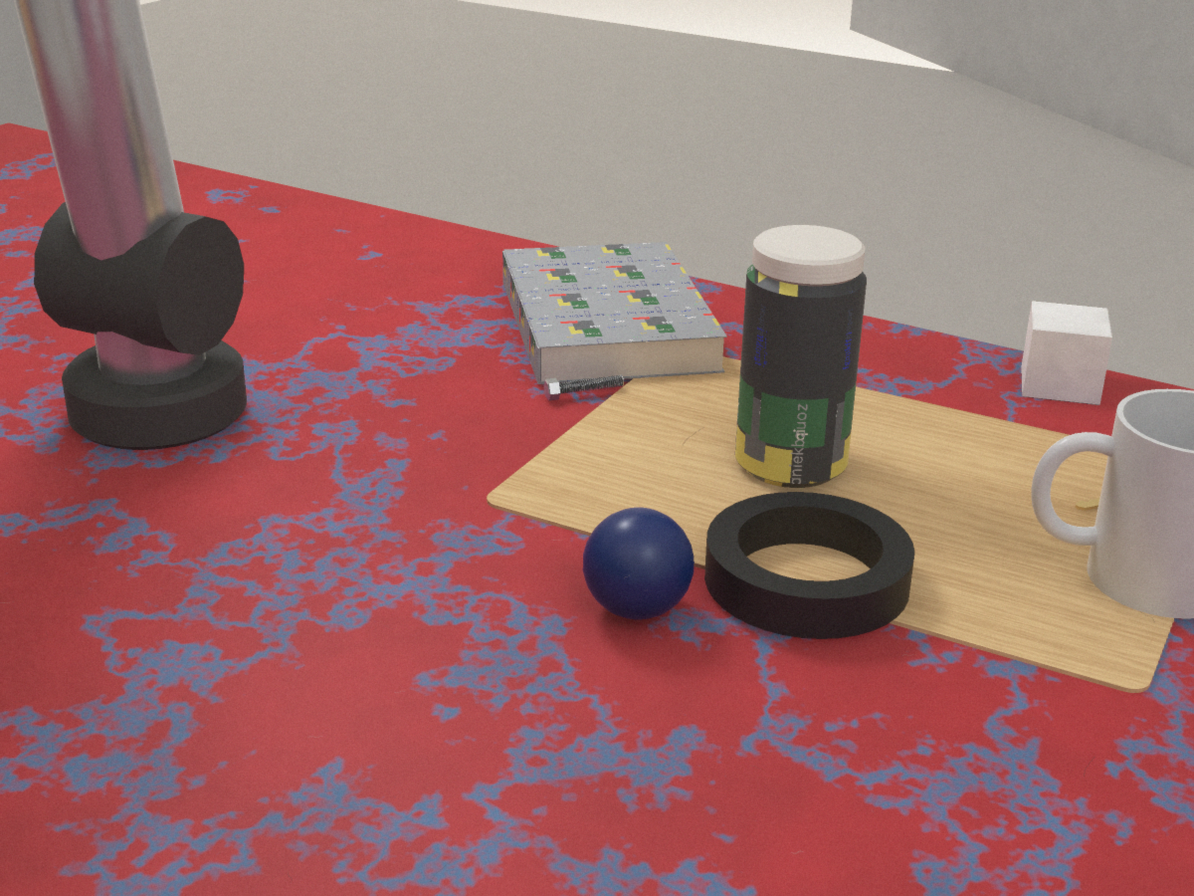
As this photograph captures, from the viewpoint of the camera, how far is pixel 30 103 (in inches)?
105.36

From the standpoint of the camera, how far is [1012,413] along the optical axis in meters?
1.002

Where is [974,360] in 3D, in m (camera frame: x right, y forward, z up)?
(0.266, 1.077, 0.061)

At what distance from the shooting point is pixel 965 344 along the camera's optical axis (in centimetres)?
110.2

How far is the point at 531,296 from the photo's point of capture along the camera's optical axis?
3.586ft

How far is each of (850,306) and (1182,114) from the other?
3.964 m

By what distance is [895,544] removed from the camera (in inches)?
31.52

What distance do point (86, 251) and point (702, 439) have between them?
38.9cm

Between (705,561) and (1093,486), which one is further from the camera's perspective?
(1093,486)

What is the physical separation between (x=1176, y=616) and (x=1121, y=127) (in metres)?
4.199

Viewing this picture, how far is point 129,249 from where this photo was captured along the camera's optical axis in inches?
35.25

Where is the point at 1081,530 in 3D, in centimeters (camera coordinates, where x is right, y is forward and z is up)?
(25.7, 81.1, -4.4)

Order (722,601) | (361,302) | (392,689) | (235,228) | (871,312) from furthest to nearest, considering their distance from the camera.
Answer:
(871,312) > (235,228) > (361,302) > (722,601) > (392,689)

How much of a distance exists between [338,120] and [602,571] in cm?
415.3

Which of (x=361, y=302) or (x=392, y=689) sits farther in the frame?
(x=361, y=302)

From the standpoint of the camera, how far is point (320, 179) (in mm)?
4166

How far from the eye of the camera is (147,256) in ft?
2.920
